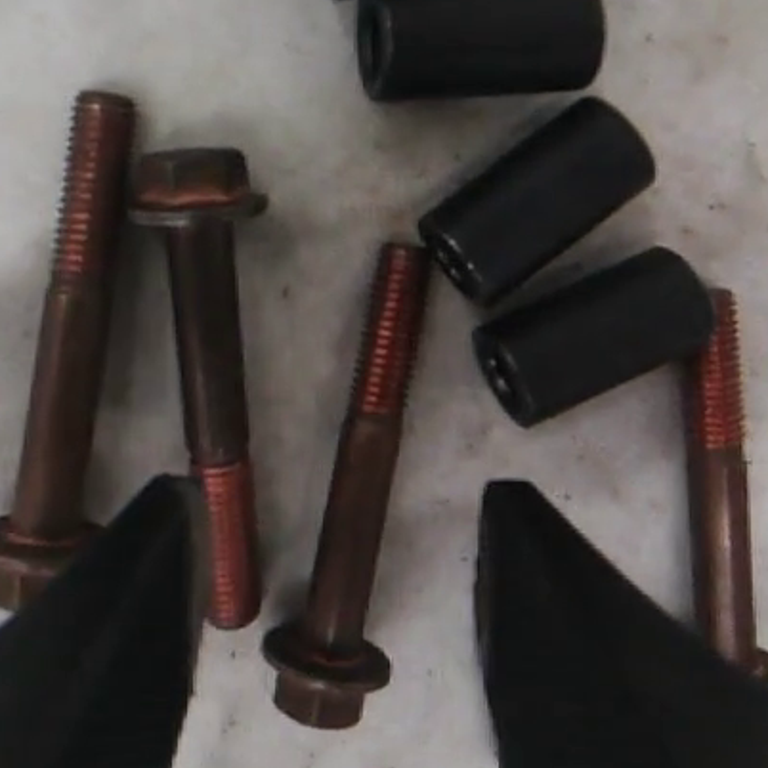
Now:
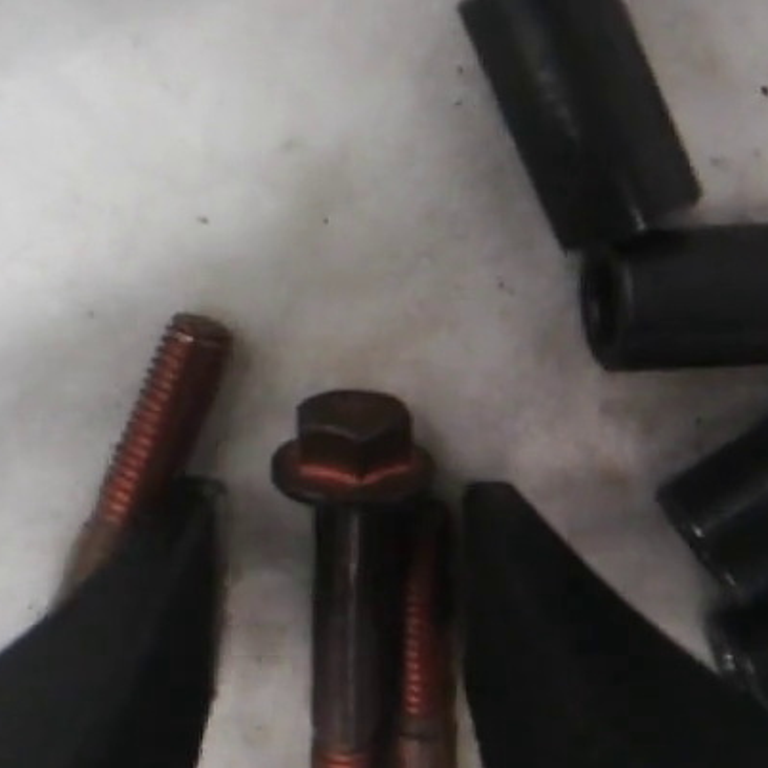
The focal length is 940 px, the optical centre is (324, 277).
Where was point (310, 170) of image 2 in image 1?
out of view
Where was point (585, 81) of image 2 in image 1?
out of view
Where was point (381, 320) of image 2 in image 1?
[188, 77]
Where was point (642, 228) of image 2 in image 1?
out of view
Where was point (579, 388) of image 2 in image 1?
[361, 136]
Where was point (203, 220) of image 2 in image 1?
out of view
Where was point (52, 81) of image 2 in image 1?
out of view
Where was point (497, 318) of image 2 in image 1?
[289, 74]
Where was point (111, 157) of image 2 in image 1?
out of view
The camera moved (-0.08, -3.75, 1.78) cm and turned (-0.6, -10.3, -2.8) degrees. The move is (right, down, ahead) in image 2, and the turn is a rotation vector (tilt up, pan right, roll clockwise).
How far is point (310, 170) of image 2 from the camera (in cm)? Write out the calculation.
Match in image 1: out of view, so can't triangulate
Depth by eye: about 12.2 cm
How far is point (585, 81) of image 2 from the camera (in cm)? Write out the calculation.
Match in image 1: out of view, so can't triangulate
Depth by eye: about 10.5 cm
